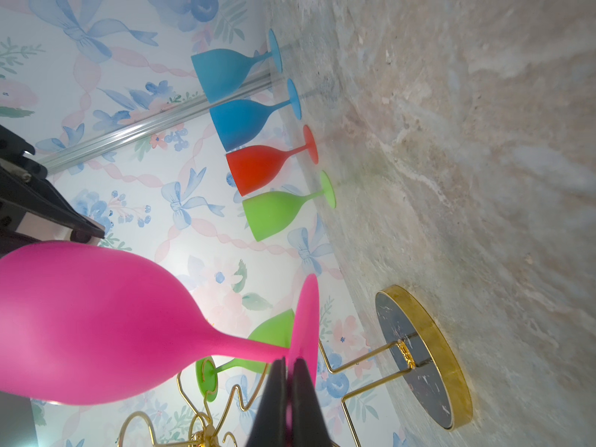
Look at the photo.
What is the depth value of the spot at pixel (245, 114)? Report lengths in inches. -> It's 18.7in away.
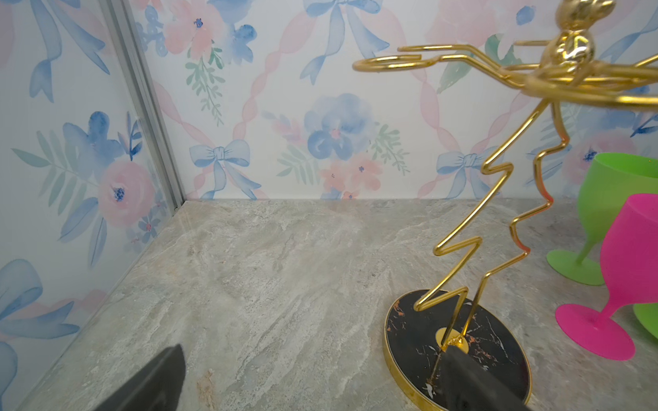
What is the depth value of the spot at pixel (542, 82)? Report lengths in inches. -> It's 6.7in away.
